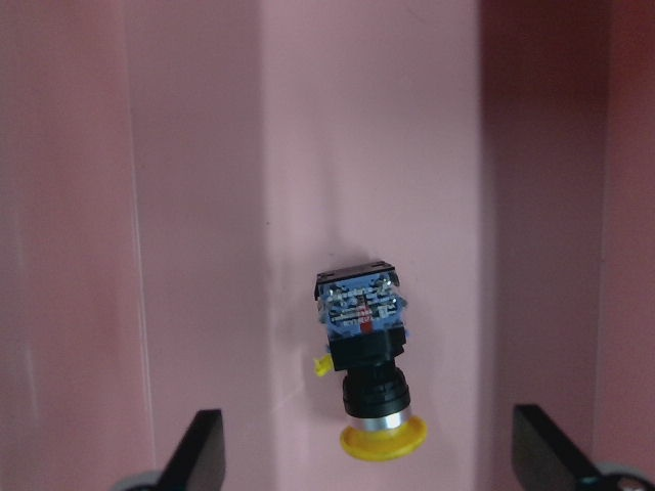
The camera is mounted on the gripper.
(1) How far off is the surface at (497,380) from whoever took this picture?
a. 23.1 centimetres
b. 10.7 centimetres
Solution: a. 23.1 centimetres
(2) Report the depth value at the surface at (360,320).
a. 10.1 centimetres
b. 19.3 centimetres
c. 69.8 centimetres
d. 36.7 centimetres
Solution: b. 19.3 centimetres
(3) From where this photo was taken, how far away is the surface at (193,123)?
a. 4.4 centimetres
b. 20.8 centimetres
c. 9.6 centimetres
d. 2.0 centimetres
Solution: b. 20.8 centimetres
(4) Less than 10 centimetres between the lens and the surface at (269,41)?
a. No
b. Yes
Solution: a. No
(5) From the camera, how far is the surface at (552,164)?
a. 22.2 centimetres
b. 80.9 centimetres
c. 34.1 centimetres
d. 52.5 centimetres
Solution: a. 22.2 centimetres
(6) Tell me the distance from the camera to the surface at (481,278).
a. 43.3 centimetres
b. 22.6 centimetres
c. 159.4 centimetres
d. 83.1 centimetres
Solution: b. 22.6 centimetres
(7) Between the surface at (459,382) and the surface at (269,41), how far is it?
a. 38.1 centimetres
b. 18.1 centimetres
c. 8.6 centimetres
Solution: b. 18.1 centimetres
(8) In this picture, how far from the camera is the surface at (459,382)?
a. 4.1 centimetres
b. 13.0 centimetres
c. 7.3 centimetres
d. 23.0 centimetres
Solution: d. 23.0 centimetres
